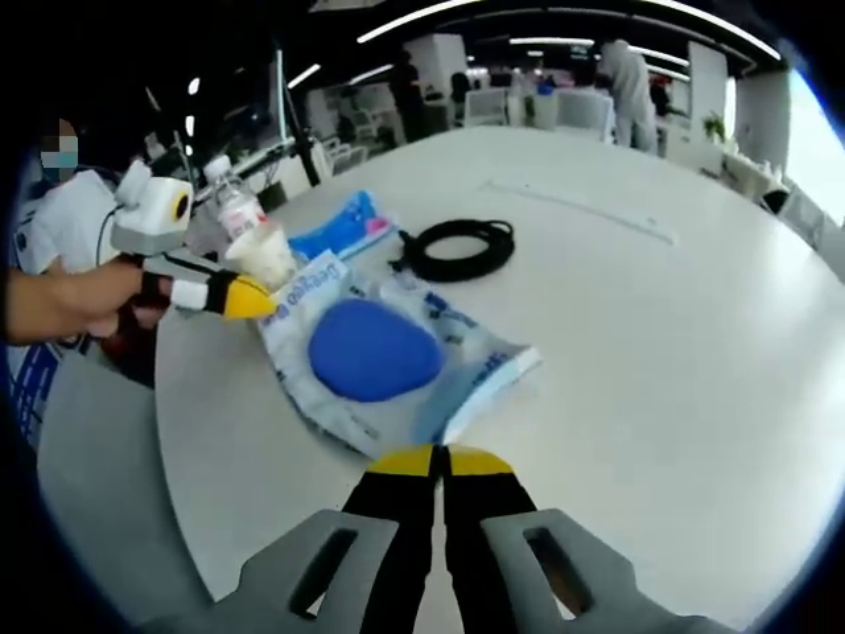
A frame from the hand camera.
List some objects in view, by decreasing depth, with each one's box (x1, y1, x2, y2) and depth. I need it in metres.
white office chair: [351, 110, 378, 143]; 3.315 m
white office chair: [463, 88, 507, 127]; 2.147 m
white office chair: [333, 147, 368, 176]; 1.899 m
white office chair: [555, 88, 614, 143]; 1.321 m
blue plastic packet: [288, 192, 396, 262]; 0.335 m
coiled black cable: [389, 219, 515, 283]; 0.278 m
clear plastic bottle: [203, 155, 267, 242]; 0.228 m
white paper cup: [224, 222, 296, 292]; 0.213 m
blue oval object: [308, 299, 445, 403]; 0.188 m
white blue plastic package: [259, 251, 540, 458]; 0.155 m

